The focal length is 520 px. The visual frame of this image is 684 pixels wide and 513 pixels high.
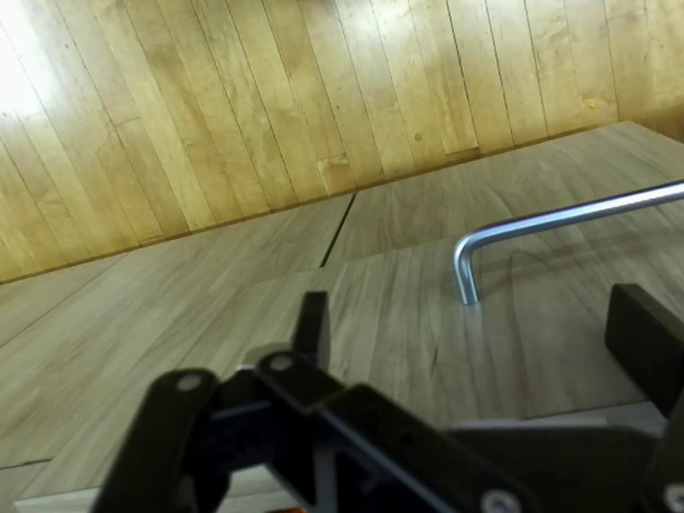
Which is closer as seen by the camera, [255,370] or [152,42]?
[255,370]

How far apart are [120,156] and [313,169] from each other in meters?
0.380

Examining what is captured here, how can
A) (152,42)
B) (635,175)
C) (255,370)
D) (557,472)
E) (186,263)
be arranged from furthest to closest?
(152,42) > (186,263) > (635,175) > (255,370) > (557,472)

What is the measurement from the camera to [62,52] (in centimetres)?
98.4

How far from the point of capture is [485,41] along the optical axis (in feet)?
2.780

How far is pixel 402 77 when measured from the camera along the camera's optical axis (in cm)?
89.0

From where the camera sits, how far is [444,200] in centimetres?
68.0

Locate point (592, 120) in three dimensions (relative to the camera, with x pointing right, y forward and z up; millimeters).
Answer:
(424, 863, 231)

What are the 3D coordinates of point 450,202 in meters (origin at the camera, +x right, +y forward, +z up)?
(0.138, 0.657, 0.068)

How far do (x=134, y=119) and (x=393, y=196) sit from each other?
0.542 meters

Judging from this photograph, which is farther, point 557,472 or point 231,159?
point 231,159

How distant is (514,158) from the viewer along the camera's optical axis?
768mm

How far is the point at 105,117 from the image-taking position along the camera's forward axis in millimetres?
1012

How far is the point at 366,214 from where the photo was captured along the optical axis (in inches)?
29.13

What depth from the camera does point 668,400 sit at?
0.413ft

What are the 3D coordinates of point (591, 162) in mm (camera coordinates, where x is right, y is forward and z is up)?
(317, 648, 119)

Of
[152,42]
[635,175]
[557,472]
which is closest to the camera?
[557,472]

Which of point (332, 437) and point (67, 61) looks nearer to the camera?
point (332, 437)

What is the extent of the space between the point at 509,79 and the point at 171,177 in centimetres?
64.8

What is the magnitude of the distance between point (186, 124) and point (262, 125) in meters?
0.146

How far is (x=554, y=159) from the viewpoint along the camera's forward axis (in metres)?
0.704

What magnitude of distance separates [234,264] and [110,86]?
512 millimetres

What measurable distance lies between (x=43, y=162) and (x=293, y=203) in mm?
506
